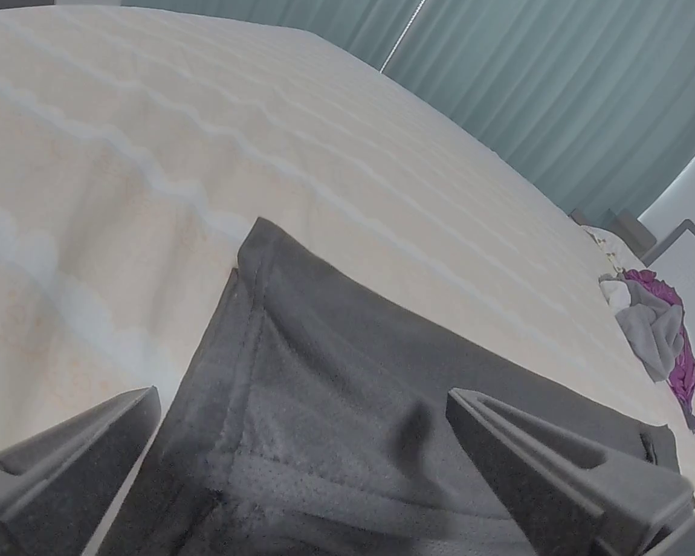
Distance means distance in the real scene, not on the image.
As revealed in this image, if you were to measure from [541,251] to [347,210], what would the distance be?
40.6 centimetres

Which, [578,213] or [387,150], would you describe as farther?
[578,213]

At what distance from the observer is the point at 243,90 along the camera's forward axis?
26.1 cm

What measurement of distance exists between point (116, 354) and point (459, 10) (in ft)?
5.542

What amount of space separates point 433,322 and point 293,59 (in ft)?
1.776

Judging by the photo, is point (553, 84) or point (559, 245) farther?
point (553, 84)

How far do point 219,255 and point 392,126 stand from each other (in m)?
0.428

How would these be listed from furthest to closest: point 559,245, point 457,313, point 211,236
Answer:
point 559,245, point 457,313, point 211,236

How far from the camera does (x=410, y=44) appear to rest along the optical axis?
123.9 cm

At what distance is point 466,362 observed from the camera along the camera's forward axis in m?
0.177

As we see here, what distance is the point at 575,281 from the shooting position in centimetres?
49.4

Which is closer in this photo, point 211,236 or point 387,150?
point 211,236

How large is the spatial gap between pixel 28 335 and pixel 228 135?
0.173m

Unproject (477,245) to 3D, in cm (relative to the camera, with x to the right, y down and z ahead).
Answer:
(13.3, -3.1, 31.3)

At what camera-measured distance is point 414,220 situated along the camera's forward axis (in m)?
0.262

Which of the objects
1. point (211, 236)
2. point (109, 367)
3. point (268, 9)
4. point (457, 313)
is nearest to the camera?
point (109, 367)

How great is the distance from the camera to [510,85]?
4.166ft

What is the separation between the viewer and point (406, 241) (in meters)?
0.230

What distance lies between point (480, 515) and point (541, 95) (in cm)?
174.5

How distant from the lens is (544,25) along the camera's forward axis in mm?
1047

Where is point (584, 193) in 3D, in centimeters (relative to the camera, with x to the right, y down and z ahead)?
(135.1, -44.0, 153.3)

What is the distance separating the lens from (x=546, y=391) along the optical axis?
19.9 centimetres

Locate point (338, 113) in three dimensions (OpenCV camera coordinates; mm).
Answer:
(-8, -200, 356)
